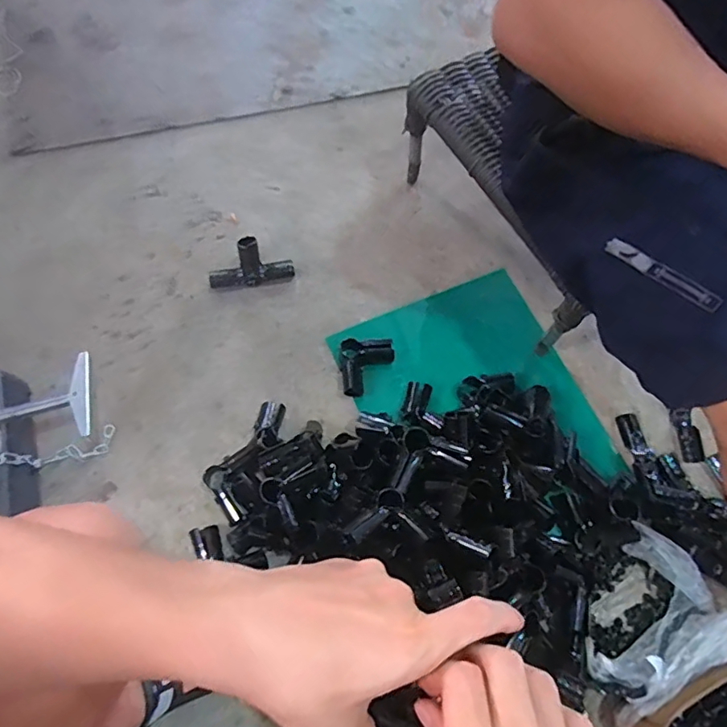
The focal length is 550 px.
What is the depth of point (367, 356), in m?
0.781
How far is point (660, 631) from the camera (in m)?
0.655
